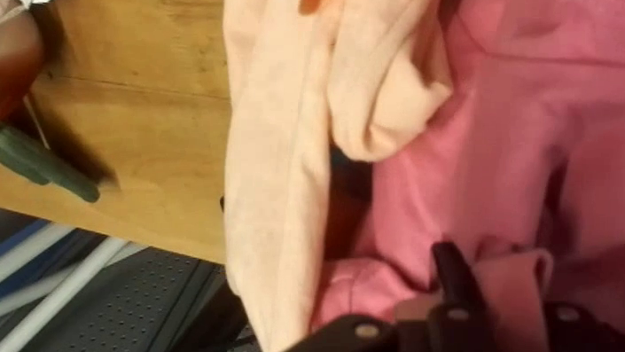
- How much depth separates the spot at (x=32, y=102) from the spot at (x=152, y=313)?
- 67.2 cm
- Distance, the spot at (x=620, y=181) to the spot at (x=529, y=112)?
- 2.9 cm
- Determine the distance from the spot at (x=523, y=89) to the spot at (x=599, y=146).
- 2.4 cm
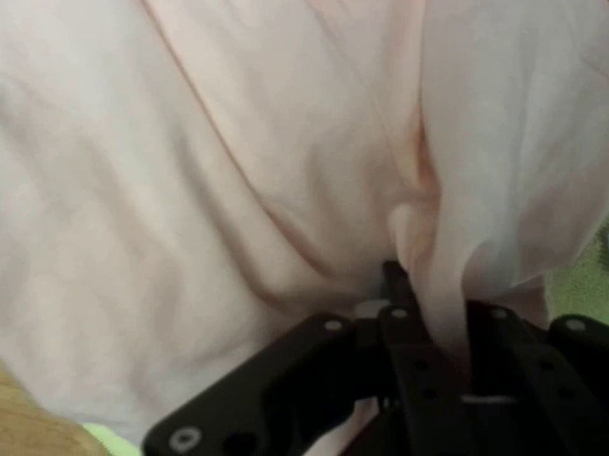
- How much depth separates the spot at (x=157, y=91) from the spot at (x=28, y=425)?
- 7.6 cm
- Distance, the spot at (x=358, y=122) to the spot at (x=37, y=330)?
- 11.9 cm
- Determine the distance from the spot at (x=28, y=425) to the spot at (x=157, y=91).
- 17.5 cm
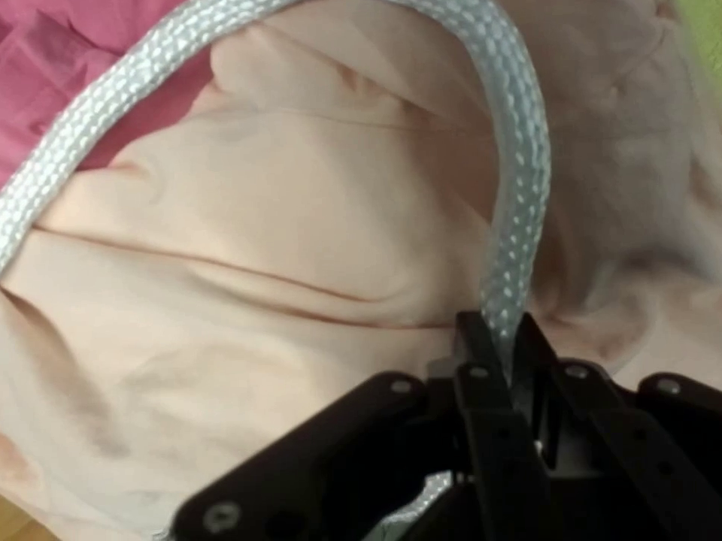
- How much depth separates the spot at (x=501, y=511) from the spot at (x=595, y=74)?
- 6.8 cm
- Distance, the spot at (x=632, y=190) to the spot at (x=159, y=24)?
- 15.0 cm
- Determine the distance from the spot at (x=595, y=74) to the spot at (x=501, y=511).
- 11.7 cm
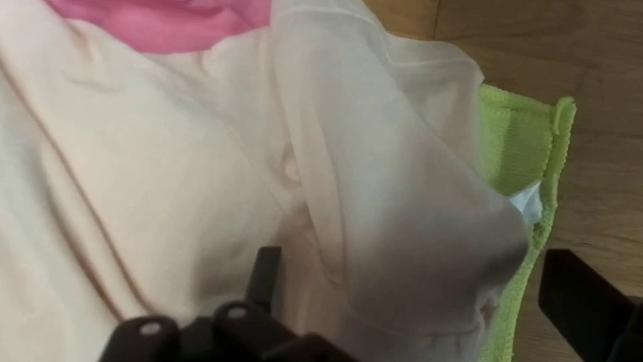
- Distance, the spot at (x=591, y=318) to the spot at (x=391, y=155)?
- 7.5 cm
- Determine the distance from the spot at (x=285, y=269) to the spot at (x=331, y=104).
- 5.9 cm
